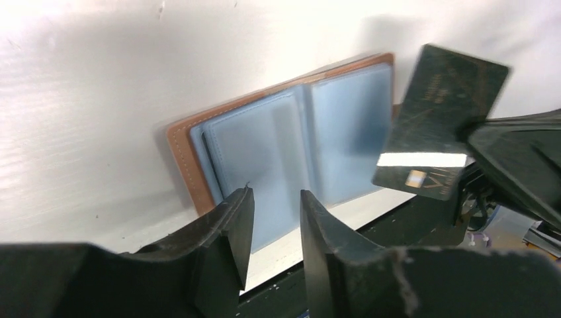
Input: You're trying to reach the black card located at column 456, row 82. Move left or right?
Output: right
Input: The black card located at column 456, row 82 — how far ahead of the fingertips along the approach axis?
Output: 5.1cm
